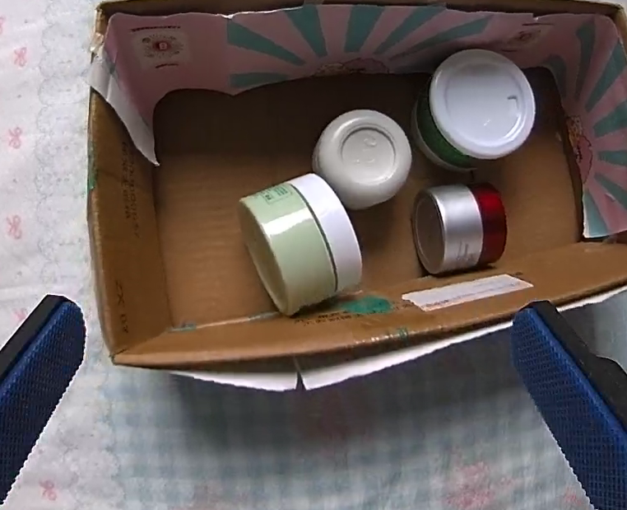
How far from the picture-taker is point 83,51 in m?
0.298

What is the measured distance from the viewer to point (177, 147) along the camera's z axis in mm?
300

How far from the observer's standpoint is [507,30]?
0.265 meters

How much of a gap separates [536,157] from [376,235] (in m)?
0.134

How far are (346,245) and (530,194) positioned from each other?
0.163m

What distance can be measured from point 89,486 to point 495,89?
0.358 meters

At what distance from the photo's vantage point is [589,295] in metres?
0.237

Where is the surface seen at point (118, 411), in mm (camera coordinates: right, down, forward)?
(-119, 102, 292)

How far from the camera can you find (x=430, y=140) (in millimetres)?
296

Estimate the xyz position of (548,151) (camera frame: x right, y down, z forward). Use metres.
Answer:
(0.173, -0.070, 0.338)

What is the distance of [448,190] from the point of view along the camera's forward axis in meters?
0.284

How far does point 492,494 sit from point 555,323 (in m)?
0.285

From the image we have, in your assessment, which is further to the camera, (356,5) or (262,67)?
(262,67)

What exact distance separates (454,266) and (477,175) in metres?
0.077

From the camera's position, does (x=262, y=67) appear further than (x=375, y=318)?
Yes

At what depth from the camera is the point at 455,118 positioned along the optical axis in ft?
0.905

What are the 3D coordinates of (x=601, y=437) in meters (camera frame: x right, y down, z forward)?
(0.047, 0.032, 0.070)

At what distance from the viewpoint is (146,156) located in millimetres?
268

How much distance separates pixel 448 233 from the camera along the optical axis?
27.5 cm

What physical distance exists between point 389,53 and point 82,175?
0.680 ft

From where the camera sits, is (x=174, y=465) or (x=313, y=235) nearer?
(x=313, y=235)
